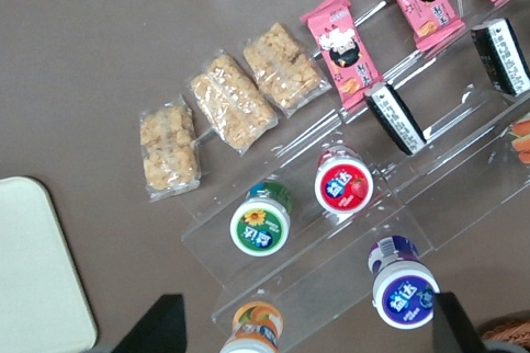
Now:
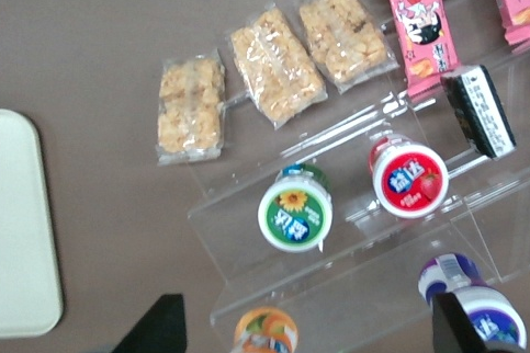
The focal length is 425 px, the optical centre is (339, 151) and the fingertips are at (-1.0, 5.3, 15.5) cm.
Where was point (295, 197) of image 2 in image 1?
[256, 215]
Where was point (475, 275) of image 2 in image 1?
[407, 251]
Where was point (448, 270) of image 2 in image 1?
[385, 250]
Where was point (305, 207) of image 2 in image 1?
[265, 221]
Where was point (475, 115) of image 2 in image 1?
[389, 124]
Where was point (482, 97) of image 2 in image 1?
[391, 109]
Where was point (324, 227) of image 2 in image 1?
[283, 233]
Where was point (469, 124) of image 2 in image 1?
[387, 131]
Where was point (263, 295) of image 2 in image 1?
[250, 292]
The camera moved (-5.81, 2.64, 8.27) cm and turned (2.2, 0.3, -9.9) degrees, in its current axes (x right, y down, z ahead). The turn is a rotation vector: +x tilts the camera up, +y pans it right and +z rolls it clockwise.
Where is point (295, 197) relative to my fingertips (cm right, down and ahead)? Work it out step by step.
Same point in image 1: (256, 215)
Lens distortion: small
With the camera's turn undone = (256, 215) rotated by (-2.2, -0.3, 9.9) degrees = (242, 216)
Shift in x = 242 - 295 = -53 px
Pixels from centre = 242 - 339 = -97 px
Depth = (focal length * move right - pixels from centre * move ahead) / shift = (425 * (-5.81) - (-97) * 8.27) / (-53) = (-2469.25 - (-802.19)) / (-53) = -1667.06 / (-53) = 31.5 cm
Right of the camera = (x - centre x) * depth / focal length = (295 - 339) * 31.5 / 425 = -3.3 cm
Down from the camera = (y - centre y) * depth / focal length = (197 - 151) * 31.5 / 425 = 3.4 cm
Offset = (right, down, depth) - fingertips = (-3.3, 3.4, 31.5) - (-1.0, 5.3, 15.5) = (-2.3, -1.9, 16.0) cm
Between the fingers? no
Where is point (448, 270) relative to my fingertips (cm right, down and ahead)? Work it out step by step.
Same point in image 1: (385, 250)
Lens distortion: small
With the camera's turn undone = (385, 250) rotated by (-2.2, -0.3, 9.9) degrees = (364, 274)
Shift in x = 364 - 448 = -84 px
Pixels from centre = 364 - 339 = 25 px
Depth = (focal length * move right - pixels from centre * move ahead) / shift = (425 * (-5.81) - 25 * 8.27) / (-84) = (-2469.25 - 206.75) / (-84) = -2676 / (-84) = 31.9 cm
Right of the camera = (x - centre x) * depth / focal length = (448 - 339) * 31.9 / 425 = 8.2 cm
Down from the camera = (y - centre y) * depth / focal length = (270 - 151) * 31.9 / 425 = 8.9 cm
Offset = (right, down, depth) - fingertips = (8.2, 8.9, 31.9) - (-1.0, 5.3, 15.5) = (9.2, 3.6, 16.4) cm
Between the fingers? no
